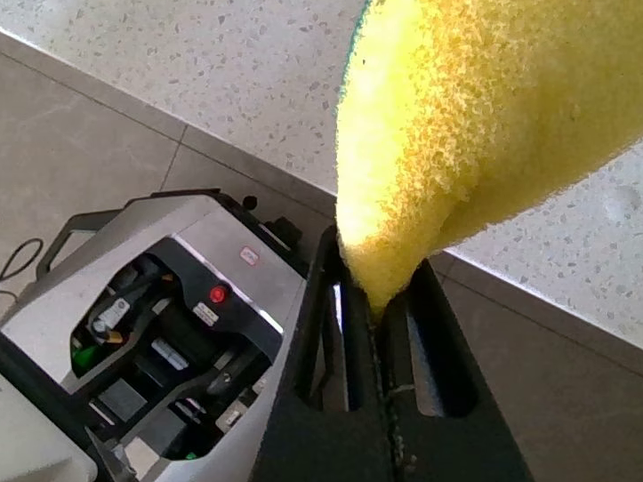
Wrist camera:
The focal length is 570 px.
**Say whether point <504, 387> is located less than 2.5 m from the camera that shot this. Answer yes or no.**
yes

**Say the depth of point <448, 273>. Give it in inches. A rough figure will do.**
Approximately 47 in.

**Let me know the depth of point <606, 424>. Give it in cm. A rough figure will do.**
It's 117 cm away.

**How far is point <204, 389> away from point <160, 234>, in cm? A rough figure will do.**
Just about 32 cm.

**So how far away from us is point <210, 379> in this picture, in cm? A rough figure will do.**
Around 108 cm.

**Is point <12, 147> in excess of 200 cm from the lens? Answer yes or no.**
no

